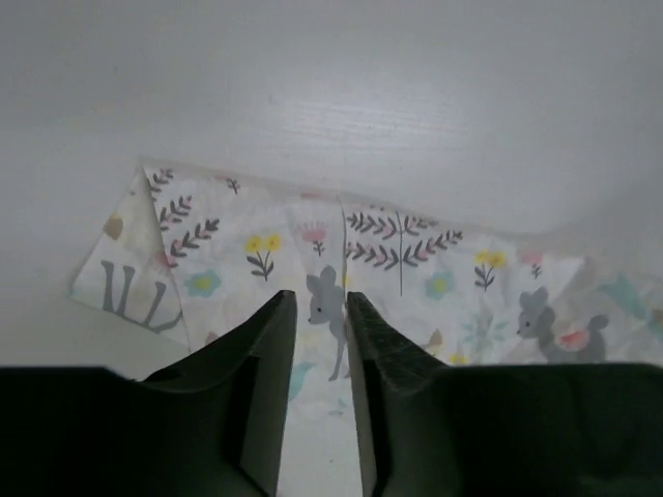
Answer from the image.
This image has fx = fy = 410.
Input: Which has more distance from the camera: the point at column 407, row 273 or the point at column 202, row 205?
Output: the point at column 407, row 273
Input: Distance of the point at column 50, row 326 relative to the point at column 90, row 232?
Output: 7.4 centimetres
Input: Figure out whether the point at column 50, row 326 or the point at column 581, row 98 is nearer the camera.
Output: the point at column 50, row 326
Input: Camera-to-point at column 376, row 82 range?
Output: 31.0 centimetres
Input: Taking depth into account, what's the distance between the point at column 581, row 98 and the point at column 364, row 122?
Output: 20.8 centimetres
